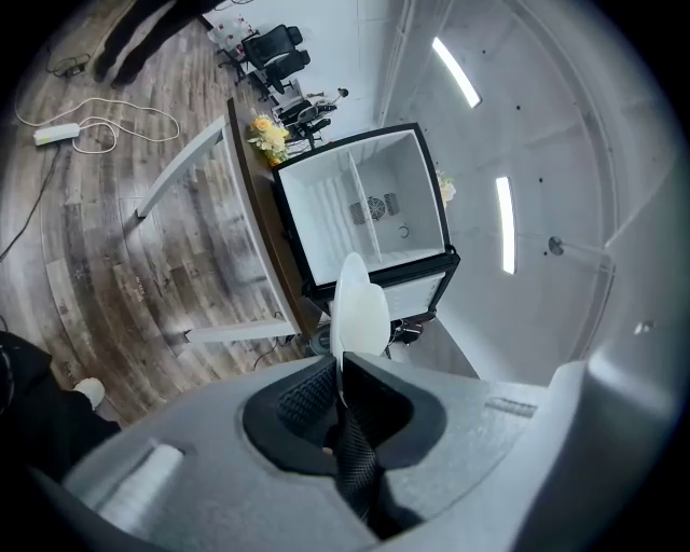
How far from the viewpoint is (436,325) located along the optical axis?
2.94 m

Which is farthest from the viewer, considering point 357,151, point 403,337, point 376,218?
point 403,337

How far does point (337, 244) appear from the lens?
68.1 cm

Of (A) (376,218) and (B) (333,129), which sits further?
(B) (333,129)

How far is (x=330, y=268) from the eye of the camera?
61.2cm

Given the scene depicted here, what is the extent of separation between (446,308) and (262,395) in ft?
12.34

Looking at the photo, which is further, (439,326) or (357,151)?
(439,326)

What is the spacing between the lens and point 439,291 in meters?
0.57

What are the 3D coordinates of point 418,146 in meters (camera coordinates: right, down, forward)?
(0.219, -0.370, 0.370)

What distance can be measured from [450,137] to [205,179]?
4523 millimetres

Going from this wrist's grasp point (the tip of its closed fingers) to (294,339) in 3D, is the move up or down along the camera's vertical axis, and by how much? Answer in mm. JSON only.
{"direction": "down", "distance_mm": 682}

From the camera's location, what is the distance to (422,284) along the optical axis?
1.671 feet

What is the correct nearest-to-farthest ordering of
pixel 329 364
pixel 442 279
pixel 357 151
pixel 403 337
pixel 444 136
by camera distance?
pixel 329 364 → pixel 357 151 → pixel 442 279 → pixel 403 337 → pixel 444 136

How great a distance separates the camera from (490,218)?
2431mm

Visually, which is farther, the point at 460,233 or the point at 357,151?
the point at 460,233

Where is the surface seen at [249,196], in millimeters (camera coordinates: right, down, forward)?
(-247, -209, 376)

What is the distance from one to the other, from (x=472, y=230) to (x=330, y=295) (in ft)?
13.25

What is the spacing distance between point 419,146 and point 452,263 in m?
0.35

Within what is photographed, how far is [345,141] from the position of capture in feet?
1.27

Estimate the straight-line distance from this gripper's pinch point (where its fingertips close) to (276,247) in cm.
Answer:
38.8

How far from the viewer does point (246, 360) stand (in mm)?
1016

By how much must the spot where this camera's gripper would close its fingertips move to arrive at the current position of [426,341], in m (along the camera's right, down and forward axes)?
(1.858, 1.424, 3.135)

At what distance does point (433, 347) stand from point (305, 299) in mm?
3567

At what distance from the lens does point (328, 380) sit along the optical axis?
0.295ft

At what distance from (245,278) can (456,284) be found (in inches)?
166.04

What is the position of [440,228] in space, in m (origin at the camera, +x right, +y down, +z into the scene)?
(0.290, -0.139, 0.430)

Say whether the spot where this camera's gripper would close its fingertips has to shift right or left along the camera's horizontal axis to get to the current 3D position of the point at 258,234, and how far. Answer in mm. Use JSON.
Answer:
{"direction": "left", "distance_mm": 236}
